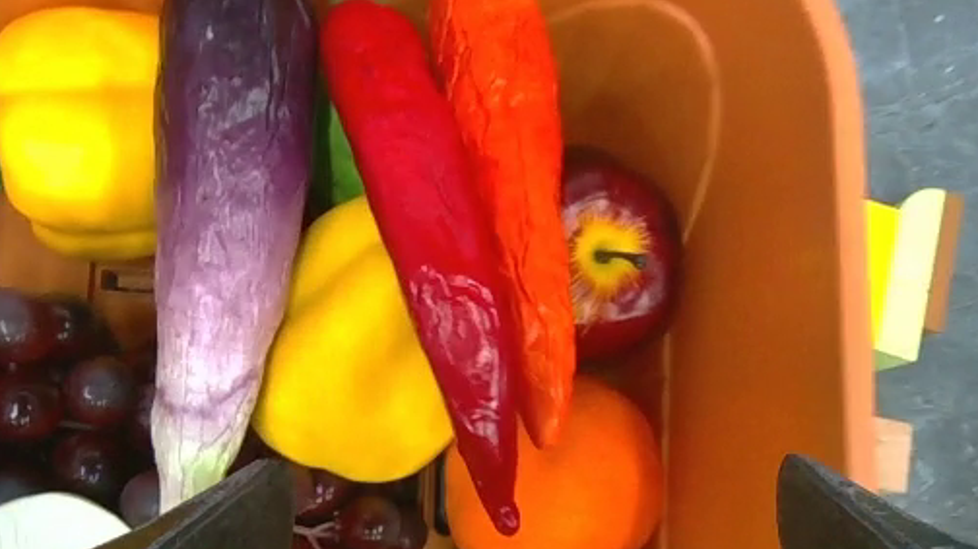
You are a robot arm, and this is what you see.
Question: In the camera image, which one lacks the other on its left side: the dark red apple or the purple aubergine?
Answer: the purple aubergine

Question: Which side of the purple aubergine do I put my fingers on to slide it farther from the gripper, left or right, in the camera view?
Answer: right

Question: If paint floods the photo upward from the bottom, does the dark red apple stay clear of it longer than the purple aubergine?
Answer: no

